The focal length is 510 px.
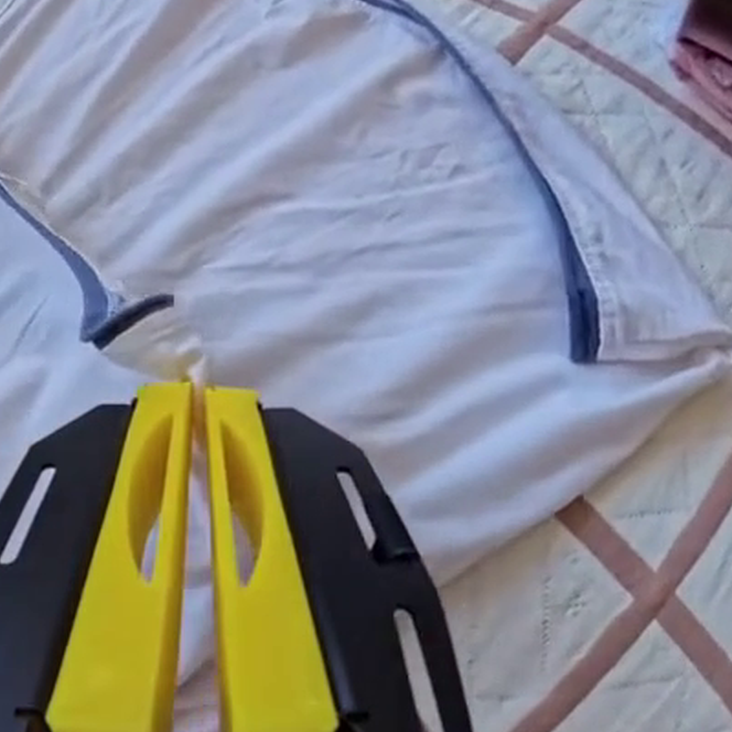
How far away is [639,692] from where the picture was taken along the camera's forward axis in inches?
6.09

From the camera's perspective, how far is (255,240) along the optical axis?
8.51 inches

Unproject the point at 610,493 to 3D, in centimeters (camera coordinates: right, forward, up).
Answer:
(9.1, 17.8, -4.1)

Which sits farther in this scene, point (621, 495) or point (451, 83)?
point (451, 83)

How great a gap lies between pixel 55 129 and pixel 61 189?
56mm

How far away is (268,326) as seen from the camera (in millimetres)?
200

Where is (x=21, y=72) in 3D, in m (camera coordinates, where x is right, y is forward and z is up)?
(-0.227, 0.287, 0.229)

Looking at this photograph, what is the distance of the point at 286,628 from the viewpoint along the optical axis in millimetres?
66

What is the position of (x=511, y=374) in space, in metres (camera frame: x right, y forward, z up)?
(0.055, 0.194, -0.002)

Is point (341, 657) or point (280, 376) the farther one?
point (280, 376)

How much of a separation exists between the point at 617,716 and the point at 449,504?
103 mm

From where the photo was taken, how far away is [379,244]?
213mm

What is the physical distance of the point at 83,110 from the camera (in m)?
0.26

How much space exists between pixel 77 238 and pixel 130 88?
0.11 m

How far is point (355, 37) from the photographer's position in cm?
25.0

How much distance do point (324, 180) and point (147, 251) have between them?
8.6 centimetres

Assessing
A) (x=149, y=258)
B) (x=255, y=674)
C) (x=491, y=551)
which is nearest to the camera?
(x=255, y=674)

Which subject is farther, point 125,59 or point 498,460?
point 125,59

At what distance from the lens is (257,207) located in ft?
0.73

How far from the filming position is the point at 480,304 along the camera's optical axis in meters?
0.20

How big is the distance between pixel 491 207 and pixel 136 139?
7.13 inches

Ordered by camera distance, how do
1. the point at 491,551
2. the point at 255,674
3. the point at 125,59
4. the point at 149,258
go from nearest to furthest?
1. the point at 255,674
2. the point at 491,551
3. the point at 149,258
4. the point at 125,59

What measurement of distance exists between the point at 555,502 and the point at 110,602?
0.16 meters
